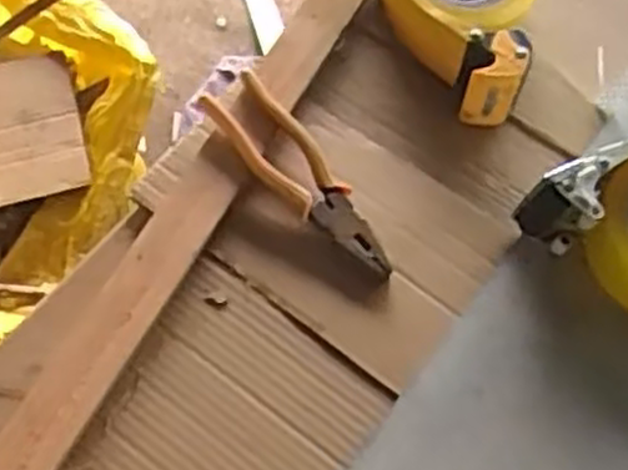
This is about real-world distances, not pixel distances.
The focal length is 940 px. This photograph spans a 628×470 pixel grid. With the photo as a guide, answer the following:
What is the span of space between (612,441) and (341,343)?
19.2 cm

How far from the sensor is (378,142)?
2.437 feet

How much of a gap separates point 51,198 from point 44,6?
18.8 centimetres

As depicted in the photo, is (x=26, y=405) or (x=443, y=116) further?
(x=443, y=116)

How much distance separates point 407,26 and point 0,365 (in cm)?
40.4

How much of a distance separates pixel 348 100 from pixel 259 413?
27.2cm

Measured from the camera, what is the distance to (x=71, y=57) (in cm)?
82.4

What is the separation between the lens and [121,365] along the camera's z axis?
633mm

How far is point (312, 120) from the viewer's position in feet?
2.451

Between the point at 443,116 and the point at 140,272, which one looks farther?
the point at 443,116

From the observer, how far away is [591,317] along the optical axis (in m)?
0.675

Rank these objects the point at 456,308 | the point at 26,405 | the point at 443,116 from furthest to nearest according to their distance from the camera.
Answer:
the point at 443,116
the point at 456,308
the point at 26,405

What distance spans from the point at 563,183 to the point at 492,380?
142mm

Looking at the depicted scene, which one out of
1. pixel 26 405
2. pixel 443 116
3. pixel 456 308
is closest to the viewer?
pixel 26 405

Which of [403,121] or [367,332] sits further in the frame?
[403,121]

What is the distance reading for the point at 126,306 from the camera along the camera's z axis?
2.124ft

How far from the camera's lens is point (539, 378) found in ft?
2.133

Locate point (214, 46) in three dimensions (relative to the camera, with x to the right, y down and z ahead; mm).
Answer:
(-180, -339, 1696)

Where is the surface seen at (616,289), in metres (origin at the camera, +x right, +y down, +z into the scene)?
(0.214, 0.039, 0.672)

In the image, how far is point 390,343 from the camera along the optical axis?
0.652m

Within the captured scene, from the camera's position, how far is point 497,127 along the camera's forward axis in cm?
75.2

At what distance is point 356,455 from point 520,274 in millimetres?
180

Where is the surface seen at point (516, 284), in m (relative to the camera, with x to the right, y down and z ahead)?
(0.145, 0.036, 0.680)
